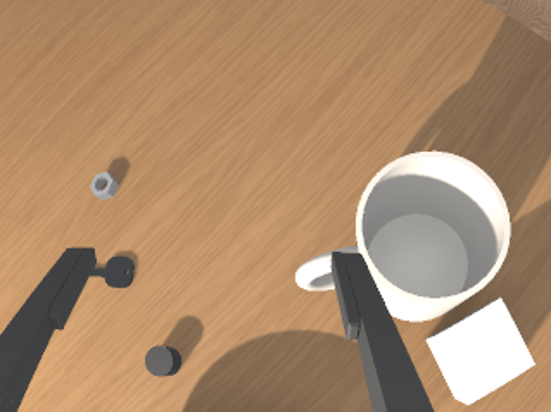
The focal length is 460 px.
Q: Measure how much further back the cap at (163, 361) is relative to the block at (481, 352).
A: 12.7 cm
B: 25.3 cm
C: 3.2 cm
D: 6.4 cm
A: D
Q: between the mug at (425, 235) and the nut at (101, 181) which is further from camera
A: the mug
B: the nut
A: B
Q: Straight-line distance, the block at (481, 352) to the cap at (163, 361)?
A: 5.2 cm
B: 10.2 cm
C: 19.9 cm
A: C
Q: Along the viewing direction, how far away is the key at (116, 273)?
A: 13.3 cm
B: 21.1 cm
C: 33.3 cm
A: C
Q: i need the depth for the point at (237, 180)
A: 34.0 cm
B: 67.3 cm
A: A
